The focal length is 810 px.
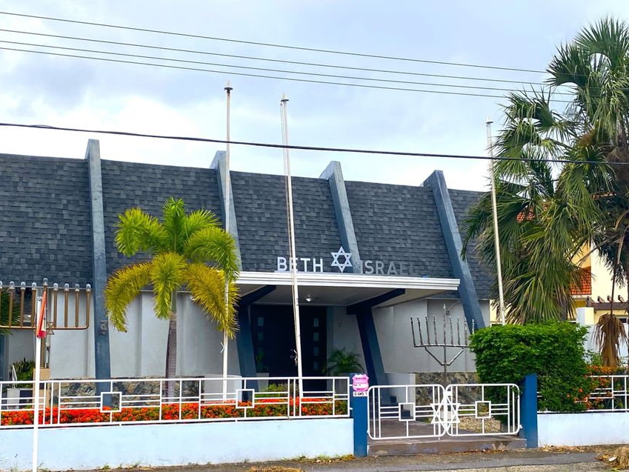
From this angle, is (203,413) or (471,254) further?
(471,254)

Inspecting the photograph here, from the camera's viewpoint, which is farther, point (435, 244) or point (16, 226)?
point (435, 244)

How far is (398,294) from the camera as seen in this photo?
67.1 feet

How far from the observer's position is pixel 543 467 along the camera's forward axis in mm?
13821

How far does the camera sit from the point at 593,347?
22.5 metres

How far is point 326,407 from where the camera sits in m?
15.1

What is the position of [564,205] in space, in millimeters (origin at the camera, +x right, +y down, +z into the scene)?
(5035, -613, 16433)

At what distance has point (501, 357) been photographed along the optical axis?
52.1 feet

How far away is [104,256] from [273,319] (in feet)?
17.4

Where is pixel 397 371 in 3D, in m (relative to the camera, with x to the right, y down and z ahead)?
(2.39, 3.91, 23.49)

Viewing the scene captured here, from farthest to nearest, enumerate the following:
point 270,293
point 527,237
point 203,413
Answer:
point 270,293
point 527,237
point 203,413

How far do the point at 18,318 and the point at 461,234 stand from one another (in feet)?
41.4

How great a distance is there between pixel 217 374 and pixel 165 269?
20.6 feet

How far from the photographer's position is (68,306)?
20.1m

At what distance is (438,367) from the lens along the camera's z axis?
76.2 feet

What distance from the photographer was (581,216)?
16153 millimetres

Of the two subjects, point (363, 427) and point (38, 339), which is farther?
point (363, 427)

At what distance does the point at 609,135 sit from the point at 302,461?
8853 millimetres

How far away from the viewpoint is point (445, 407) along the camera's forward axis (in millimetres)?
15373

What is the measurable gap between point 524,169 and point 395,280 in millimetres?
4038

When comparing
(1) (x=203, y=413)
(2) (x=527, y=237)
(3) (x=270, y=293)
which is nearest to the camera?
(1) (x=203, y=413)

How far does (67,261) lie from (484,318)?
11.7 metres

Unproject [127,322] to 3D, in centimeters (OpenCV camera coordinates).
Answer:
(-475, 220, 2063)
